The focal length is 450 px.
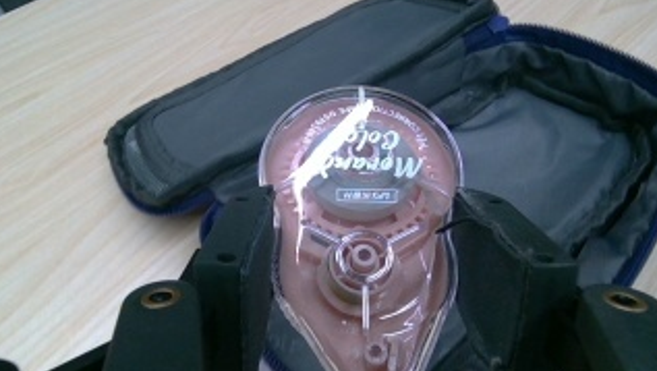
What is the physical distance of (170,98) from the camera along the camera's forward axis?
0.267 metres

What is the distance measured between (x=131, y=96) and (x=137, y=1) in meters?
0.119

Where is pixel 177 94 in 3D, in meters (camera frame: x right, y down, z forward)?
(-0.090, -0.054, 0.270)

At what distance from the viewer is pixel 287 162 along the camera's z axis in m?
0.112

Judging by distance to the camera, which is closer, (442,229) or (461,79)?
(442,229)

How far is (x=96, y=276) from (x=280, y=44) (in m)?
0.170

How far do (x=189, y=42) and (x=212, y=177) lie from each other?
166mm

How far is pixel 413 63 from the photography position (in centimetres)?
23.6

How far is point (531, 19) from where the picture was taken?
32.5 centimetres

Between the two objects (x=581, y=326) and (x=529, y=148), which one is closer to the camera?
(x=581, y=326)

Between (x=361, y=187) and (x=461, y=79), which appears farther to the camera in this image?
(x=461, y=79)

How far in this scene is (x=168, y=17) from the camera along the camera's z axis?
34.5 centimetres

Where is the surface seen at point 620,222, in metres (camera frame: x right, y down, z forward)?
(0.124, 0.016, 0.189)

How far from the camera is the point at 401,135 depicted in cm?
11.5

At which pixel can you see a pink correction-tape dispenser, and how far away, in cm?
[361,264], 9.2 cm

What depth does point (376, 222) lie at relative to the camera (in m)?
0.099

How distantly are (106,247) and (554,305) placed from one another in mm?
209

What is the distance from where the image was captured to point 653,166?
7.98 inches

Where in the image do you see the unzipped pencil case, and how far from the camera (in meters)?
[600, 148], 0.229 meters
